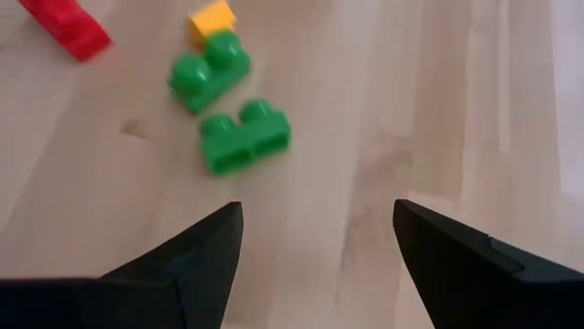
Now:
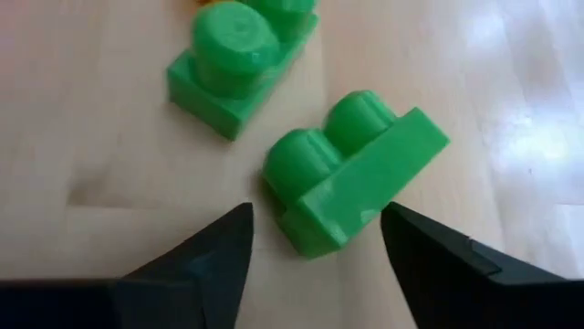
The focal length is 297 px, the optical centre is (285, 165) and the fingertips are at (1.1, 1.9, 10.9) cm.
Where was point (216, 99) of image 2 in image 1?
[187, 98]
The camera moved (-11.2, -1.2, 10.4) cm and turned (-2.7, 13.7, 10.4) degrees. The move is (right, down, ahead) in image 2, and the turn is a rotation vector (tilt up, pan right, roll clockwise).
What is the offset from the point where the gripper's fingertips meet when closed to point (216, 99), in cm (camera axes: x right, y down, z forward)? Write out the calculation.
In image 1: (187, 98)
Lens distortion: small
Corrected for the turn = (187, 98) rotated by (2.7, -13.7, -10.4) degrees = (84, 102)
Disparity in x = 84 - 216 = -132 px
Pixels from centre = 84 - 285 = -201 px
Depth = (focal length * move right - pixels from centre * move ahead) / disparity = (297 * (-11.2) - (-201) * 10.4) / (-132) = (-3326.4 - (-2090.4)) / (-132) = -1236 / (-132) = 9.4 cm
Right of the camera = (x - centre x) * depth / focal length = (216 - 285) * 9.4 / 297 = -2.2 cm
Down from the camera = (y - centre y) * depth / focal length = (99 - 165) * 9.4 / 297 = -2.1 cm
From the fingertips = (right, down, depth) - fingertips = (-2.2, -2.1, 9.4) - (1.1, 1.9, 10.9) = (-3.3, -4.0, -1.5) cm
If I closed now, would that point be between the fingertips? no
